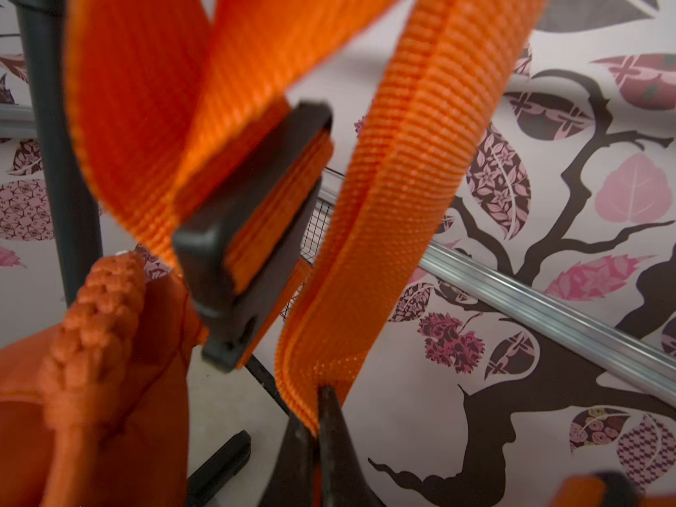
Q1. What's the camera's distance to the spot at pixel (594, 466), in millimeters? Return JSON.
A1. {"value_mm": 354}

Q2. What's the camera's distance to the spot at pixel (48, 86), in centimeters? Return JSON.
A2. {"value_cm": 12.0}

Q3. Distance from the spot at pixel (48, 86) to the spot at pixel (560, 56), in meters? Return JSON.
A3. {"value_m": 0.392}

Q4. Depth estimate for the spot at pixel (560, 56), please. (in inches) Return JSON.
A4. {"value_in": 11.0}

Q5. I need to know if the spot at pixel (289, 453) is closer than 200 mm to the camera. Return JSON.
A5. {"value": true}

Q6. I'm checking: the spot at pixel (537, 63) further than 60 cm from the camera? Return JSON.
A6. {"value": false}

